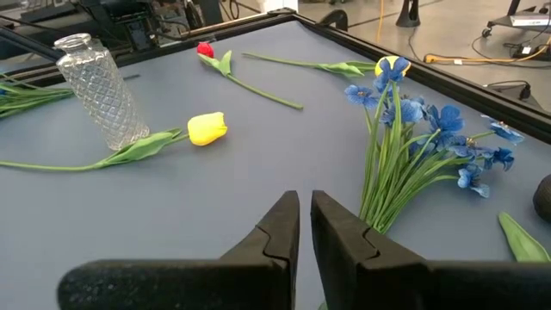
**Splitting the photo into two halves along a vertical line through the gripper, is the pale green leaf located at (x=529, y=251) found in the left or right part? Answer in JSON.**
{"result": "right"}

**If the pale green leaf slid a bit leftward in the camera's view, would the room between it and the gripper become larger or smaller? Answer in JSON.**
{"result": "smaller"}

